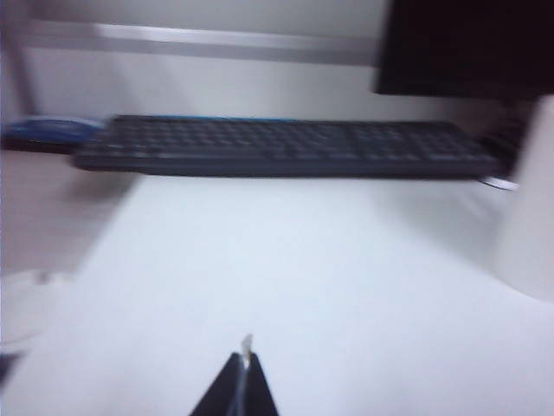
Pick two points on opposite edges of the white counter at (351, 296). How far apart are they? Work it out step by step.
True size ≈ 31.3 cm
Endpoints: (61, 296), (527, 296)
Apparent size = 527 − 61 = 466 px
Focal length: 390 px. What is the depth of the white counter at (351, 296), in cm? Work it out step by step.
Distance from the camera = focal length × true size / apparent size = 390 × 31.3 / 466 = 26.2 cm
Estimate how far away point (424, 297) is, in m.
0.270
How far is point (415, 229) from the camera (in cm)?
34.3
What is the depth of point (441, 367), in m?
0.222
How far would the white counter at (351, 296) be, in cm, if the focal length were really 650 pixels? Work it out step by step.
Distance from the camera = focal length × true size / apparent size = 650 × 31.3 / 466 = 43.7 cm
